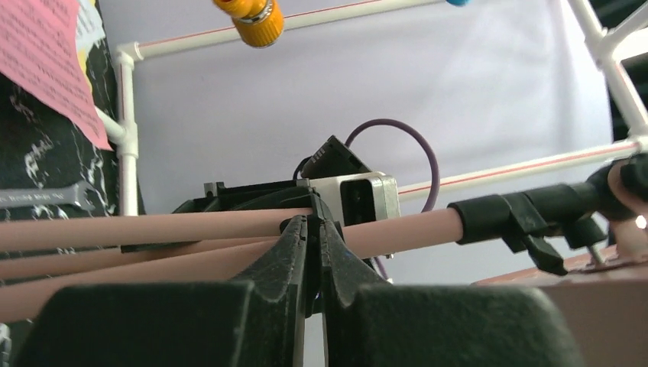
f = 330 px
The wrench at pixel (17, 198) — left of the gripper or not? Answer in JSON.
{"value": true}
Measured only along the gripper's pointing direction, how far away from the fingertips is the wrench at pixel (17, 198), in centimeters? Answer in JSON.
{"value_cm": 13.4}
